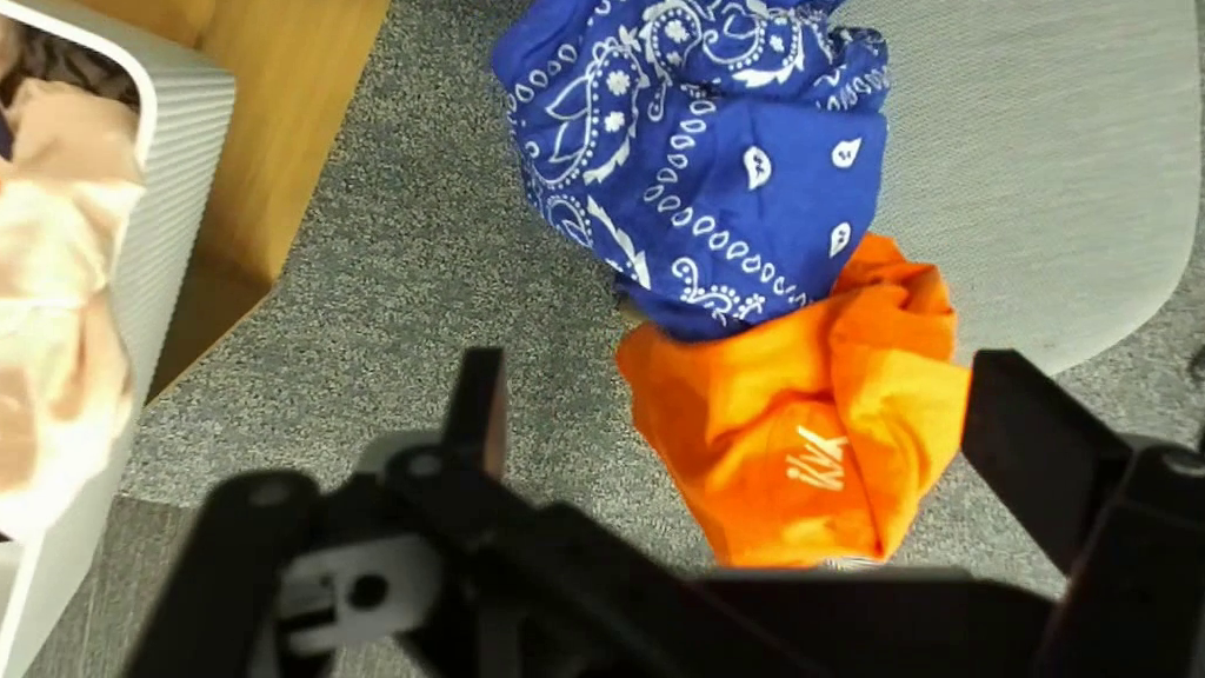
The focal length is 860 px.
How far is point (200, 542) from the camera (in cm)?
9.9
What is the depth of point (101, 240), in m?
0.338
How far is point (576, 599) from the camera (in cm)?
8.3
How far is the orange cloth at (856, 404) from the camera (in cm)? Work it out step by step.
True size: about 15.4 cm
Edge pixels: (674, 477), (955, 366)
Size in the image = sqrt((955 - 674)^2 + (477 - 366)^2) = 302 px
Depth = focal length * true size / size in the image = 860 * 15.4 / 302 = 43.9 cm
